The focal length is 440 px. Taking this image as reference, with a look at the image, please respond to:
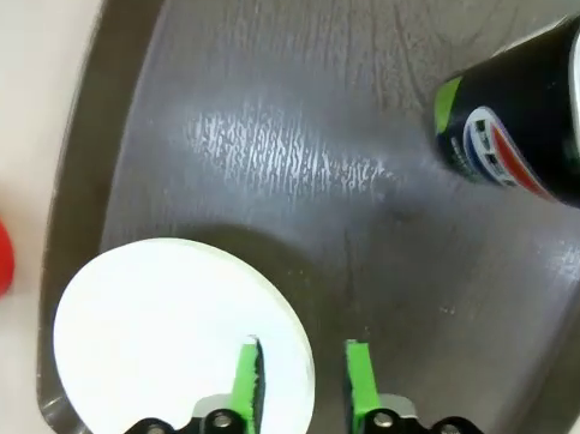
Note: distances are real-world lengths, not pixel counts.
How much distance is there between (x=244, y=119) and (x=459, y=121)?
0.311 ft

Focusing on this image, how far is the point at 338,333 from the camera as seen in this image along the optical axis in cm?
20.6

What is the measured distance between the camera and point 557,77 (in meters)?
0.078

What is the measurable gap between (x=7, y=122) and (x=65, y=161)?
73mm

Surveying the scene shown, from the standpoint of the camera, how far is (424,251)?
7.70 inches

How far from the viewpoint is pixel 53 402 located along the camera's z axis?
0.699ft

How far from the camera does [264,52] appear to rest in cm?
18.7

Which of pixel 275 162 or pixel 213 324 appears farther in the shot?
pixel 275 162

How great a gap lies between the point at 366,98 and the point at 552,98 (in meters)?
0.112

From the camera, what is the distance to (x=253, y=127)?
7.65 inches

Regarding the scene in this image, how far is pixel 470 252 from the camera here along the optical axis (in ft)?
0.636

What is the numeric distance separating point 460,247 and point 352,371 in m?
0.098

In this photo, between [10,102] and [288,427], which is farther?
[10,102]

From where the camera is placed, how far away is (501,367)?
202 millimetres

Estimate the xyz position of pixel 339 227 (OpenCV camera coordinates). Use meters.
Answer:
(0.022, 0.005, 0.198)

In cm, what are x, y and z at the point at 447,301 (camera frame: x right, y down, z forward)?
(7.6, 4.0, 19.9)

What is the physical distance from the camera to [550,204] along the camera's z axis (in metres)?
0.186

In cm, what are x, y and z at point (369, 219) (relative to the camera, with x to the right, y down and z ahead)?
(3.6, 0.1, 19.6)

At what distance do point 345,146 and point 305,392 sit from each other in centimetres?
10.6

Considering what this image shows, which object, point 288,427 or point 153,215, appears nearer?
point 288,427

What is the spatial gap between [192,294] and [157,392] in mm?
53
